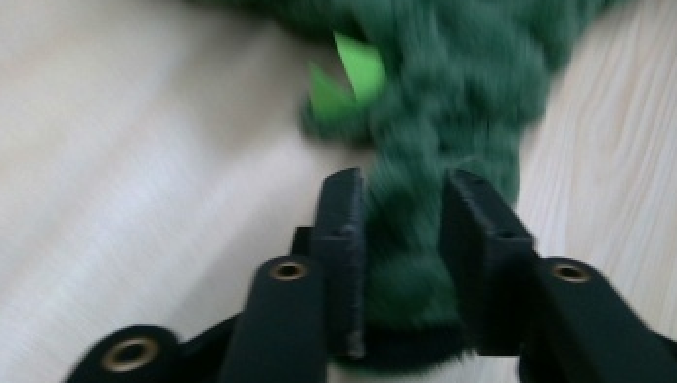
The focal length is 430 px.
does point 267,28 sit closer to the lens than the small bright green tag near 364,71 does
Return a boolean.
false
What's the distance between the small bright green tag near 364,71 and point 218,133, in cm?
5.4 cm
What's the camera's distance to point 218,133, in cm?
14.7 cm
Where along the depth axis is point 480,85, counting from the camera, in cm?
13.8 cm
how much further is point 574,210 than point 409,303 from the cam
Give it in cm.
5.2 cm
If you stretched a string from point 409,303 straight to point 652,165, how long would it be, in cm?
13.7 cm
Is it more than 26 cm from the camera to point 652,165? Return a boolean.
false
